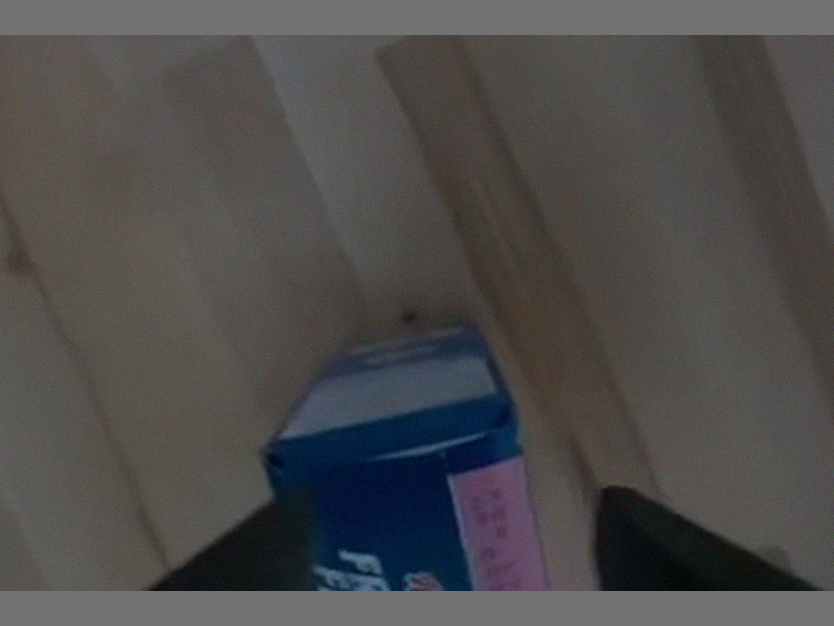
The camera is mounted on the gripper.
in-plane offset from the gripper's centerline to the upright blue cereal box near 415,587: 0.8 cm left, 2.1 cm down
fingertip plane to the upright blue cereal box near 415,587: 2.0 cm
